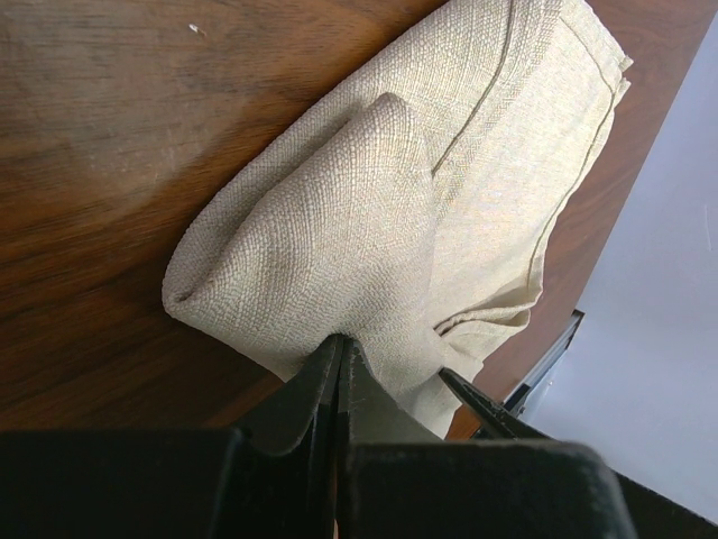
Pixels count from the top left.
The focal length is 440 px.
Figure out whether the surface at (692,501) or the surface at (361,213) is nearer the camera.
the surface at (361,213)
Figure out whether the surface at (247,337) or the surface at (8,245) is nearer the camera.
the surface at (8,245)
Figure out whether the surface at (355,155) or the surface at (568,148) is nearer the camera.
the surface at (355,155)
Report the depth value at the surface at (332,25). Round it. Write numbers in words.
ten centimetres
How far do you reckon the surface at (355,155) is from the surface at (332,25)? Round it. Write numbers in words.
three centimetres
